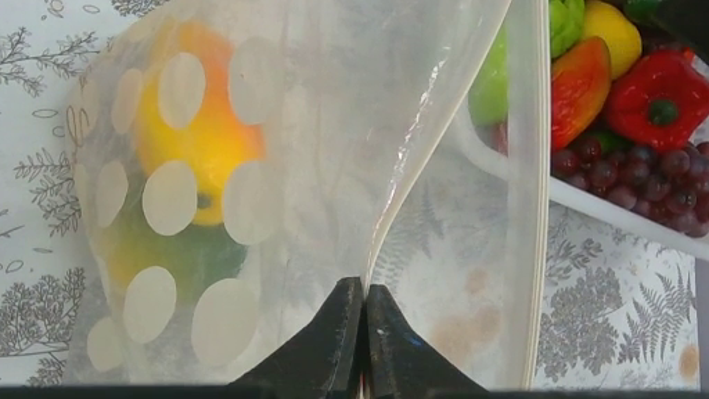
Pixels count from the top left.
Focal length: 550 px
If the goal is to get the red pepper seen at (658, 105) farther from the photo's vertical midline, should I tap its right or left side?
1) right
2) left

2)

If you stood opposite the camera facing the lens, which side is the red pepper seen at (658, 105) on, right or left?
1) right
2) left

2)

